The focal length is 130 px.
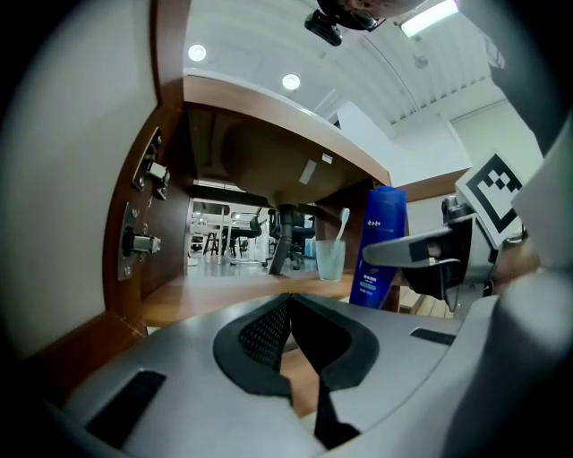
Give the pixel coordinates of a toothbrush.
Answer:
[344, 221]

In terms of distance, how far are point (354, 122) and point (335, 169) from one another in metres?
3.948

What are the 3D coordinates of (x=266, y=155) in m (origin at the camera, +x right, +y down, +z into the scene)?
(-0.046, -0.162, 0.278)

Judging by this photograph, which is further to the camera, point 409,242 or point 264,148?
point 264,148

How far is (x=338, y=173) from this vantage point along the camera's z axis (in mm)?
354

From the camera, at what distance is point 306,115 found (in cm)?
21.0

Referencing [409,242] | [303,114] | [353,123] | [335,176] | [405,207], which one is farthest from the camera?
[353,123]

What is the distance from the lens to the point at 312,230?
1.405 m

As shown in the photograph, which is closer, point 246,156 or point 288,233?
point 246,156

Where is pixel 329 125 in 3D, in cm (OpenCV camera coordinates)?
(8.9, -21.6, 23.8)

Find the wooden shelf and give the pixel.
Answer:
(215, 293)

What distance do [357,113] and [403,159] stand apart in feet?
6.356

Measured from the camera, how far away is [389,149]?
2.093 metres

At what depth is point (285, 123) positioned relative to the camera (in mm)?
184

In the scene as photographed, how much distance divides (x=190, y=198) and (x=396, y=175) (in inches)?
118.39

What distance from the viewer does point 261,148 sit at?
0.262 metres

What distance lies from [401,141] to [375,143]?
0.598 metres

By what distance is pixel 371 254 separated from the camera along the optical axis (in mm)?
144

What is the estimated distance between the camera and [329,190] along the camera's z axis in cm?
41.4
